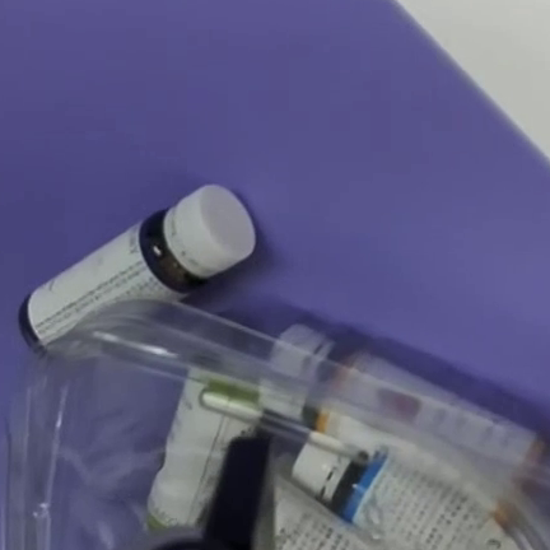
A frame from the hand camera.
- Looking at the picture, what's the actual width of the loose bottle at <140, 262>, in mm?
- Probably around 20 millimeters.
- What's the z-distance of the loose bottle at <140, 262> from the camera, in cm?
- The loose bottle at <140, 262> sits about 25.0 centimeters away.
